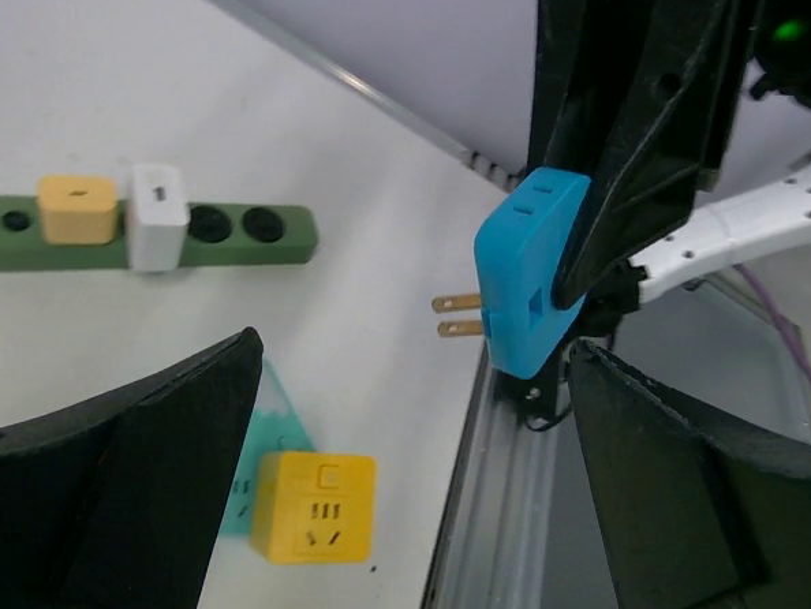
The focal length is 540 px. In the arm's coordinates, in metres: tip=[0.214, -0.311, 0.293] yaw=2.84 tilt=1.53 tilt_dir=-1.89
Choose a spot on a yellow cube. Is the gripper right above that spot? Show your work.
Yellow cube: pixel (77, 205)
Where the gripper would land: (243, 529)
Offset right in the picture ≈ -0.153 m
Offset up in the picture ≈ 0.167 m
Picture right, in the arm's axes = (cos(yaw), sin(yaw)) = (cos(2.84), sin(2.84)) = (-0.955, 0.297)
Picture up, in the arm's axes = (-sin(yaw), cos(yaw)) = (-0.297, -0.955)
Move = offset right × picture right + offset up × picture up = -0.153 × (-0.955, 0.297) + 0.167 × (-0.297, -0.955) = (0.097, -0.205) m
Goal = tip + move = (0.214, -0.311) + (0.097, -0.205) = (0.311, -0.516) m
Length of the move = √(0.097² + (-0.205)²) = 0.227 m
Lined up (within 0.02 m)? 0.227 ≥ 0.02, so no
